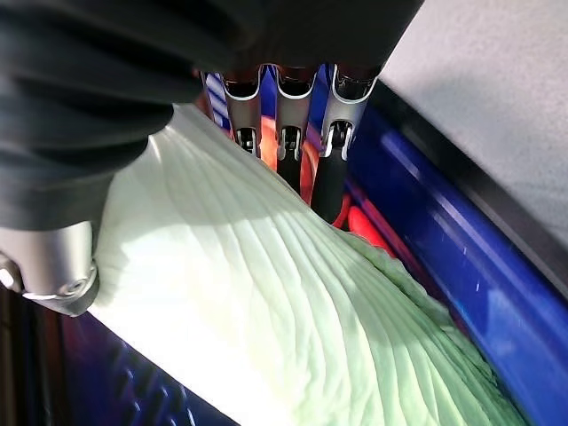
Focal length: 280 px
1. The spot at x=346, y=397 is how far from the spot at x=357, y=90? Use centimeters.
11.3 centimeters
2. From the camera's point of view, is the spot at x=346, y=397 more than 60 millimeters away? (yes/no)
yes
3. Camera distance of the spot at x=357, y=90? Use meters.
0.109 meters
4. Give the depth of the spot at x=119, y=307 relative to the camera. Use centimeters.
8.7 centimeters
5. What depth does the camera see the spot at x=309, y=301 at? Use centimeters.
9.5 centimeters
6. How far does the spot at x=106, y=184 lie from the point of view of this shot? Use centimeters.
6.6 centimeters
